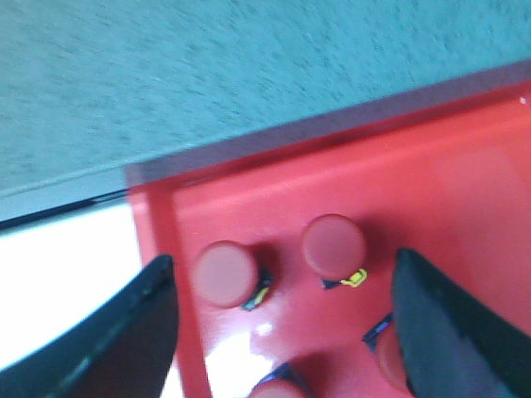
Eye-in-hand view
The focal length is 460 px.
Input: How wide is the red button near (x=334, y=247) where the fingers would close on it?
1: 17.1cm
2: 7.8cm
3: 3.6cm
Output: 3
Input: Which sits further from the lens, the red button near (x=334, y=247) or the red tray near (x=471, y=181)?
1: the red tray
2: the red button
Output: 1
